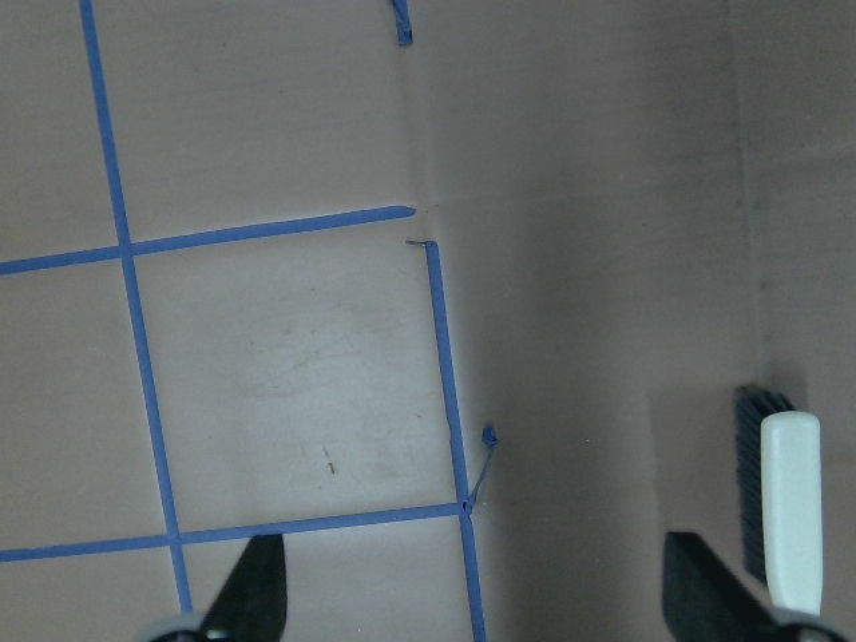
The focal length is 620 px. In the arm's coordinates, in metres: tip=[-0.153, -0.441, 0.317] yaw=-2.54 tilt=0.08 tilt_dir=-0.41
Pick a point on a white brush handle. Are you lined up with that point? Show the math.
White brush handle: at (789, 434)
Where the gripper would land: (469, 378)
Gap right in the picture ≈ 0.217 m
Gap up in the picture ≈ -0.034 m
Picture right, in the arm's axes = (cos(yaw), sin(yaw)) = (cos(-2.54), sin(-2.54)) = (-0.824, -0.566)
Picture up, in the arm's axes = (-sin(yaw), cos(yaw)) = (0.566, -0.824)
Move = gap right * picture right + gap up * picture up = 0.217 * (-0.824, -0.566) + (-0.034) * (0.566, -0.824) = (-0.198, -0.095) m
New position = tip + move = (-0.153, -0.441) + (-0.198, -0.095) = (-0.351, -0.536) m
Length of the move = sqrt((-0.198)^2 + (-0.095)^2) = 0.220 m
Lined up (within 0.02 m)? 0.220 >= 0.02, so no
